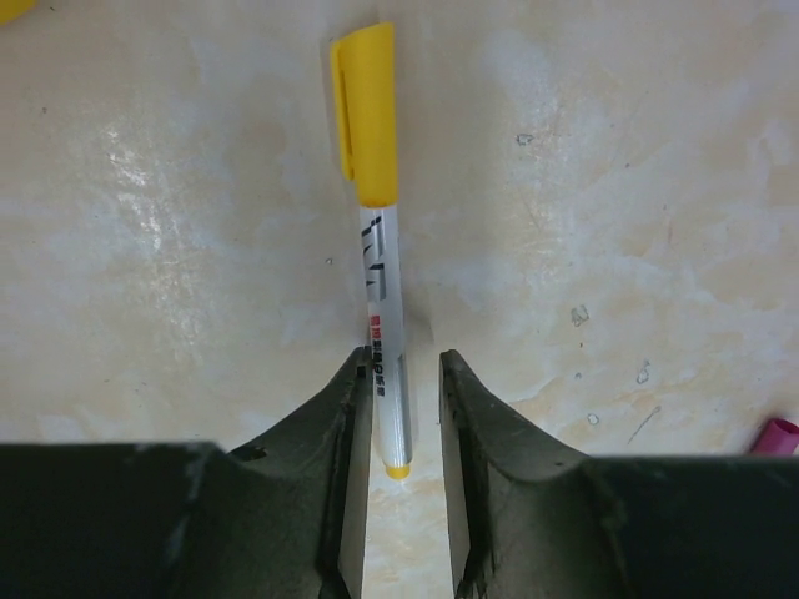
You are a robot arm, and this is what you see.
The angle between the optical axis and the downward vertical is 28 deg.
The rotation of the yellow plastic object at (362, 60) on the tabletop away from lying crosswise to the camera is 88 deg.
